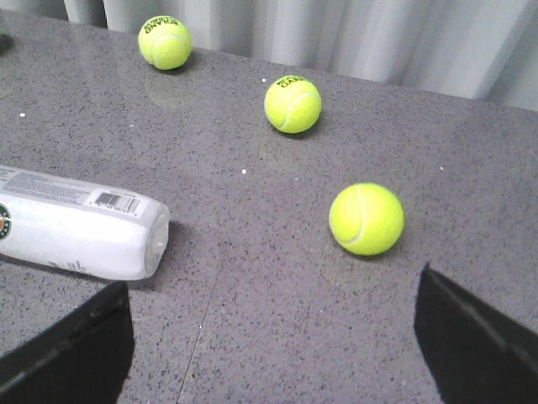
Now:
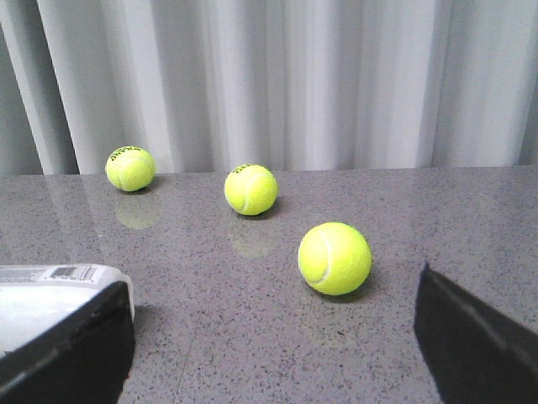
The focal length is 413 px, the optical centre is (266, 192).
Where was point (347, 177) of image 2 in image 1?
[396, 96]
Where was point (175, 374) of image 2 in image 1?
[201, 307]
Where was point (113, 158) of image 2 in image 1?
[147, 30]
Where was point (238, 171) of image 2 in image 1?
[283, 85]
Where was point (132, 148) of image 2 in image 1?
[169, 21]
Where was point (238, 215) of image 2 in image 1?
[273, 129]
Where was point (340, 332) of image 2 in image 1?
[354, 292]
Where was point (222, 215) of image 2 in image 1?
[257, 125]
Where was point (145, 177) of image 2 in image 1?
[180, 57]
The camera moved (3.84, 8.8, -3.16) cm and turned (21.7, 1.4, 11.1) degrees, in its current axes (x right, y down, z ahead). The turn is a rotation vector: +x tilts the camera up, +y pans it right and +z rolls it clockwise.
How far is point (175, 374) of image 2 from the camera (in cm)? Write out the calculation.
Match in image 1: (201, 307)
Lens distortion: small
Without the rotation = (201, 307) rotated by (-21.7, -1.4, -11.1) degrees = (221, 521)
Parallax in y = 521 - 374 = 147 px
Pixels from centre = 521 - 192 = 329 px
Depth = (focal length * move down - pixels from centre * move ahead) / parallax = (413 * 8.8 - 329 * (-3.16)) / 147 = (3634.4 - (-1039.64)) / 147 = 4674.04 / 147 = 31.8 cm
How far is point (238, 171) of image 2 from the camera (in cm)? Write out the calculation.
Match in image 1: (283, 85)
Lens distortion: small
Without the rotation = (283, 85) rotated by (-21.7, -1.4, -11.1) degrees = (267, 243)
Parallax in y = 243 - 171 = 72 px
Pixels from centre = 243 - 192 = 51 px
Depth = (focal length * move down - pixels from centre * move ahead) / parallax = (413 * 8.8 - 51 * (-3.16)) / 72 = (3634.4 - (-161.16)) / 72 = 3795.56 / 72 = 52.7 cm
